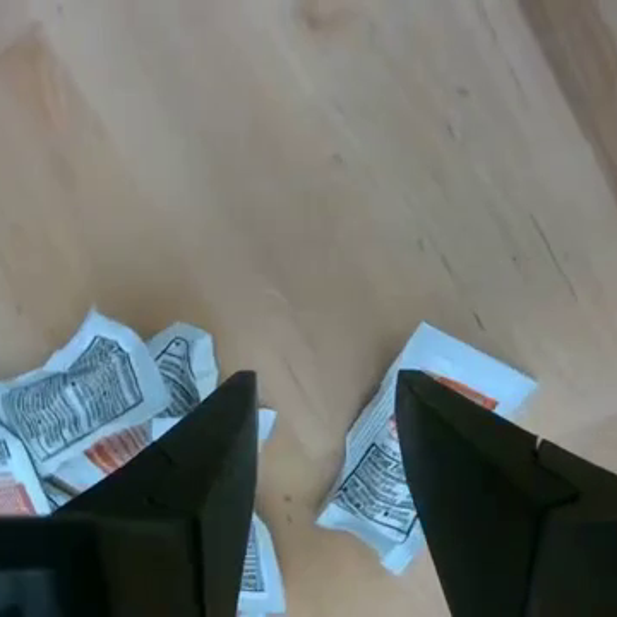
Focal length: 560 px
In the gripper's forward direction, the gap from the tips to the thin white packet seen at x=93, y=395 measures 2 centimetres.
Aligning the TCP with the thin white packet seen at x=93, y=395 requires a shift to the left.
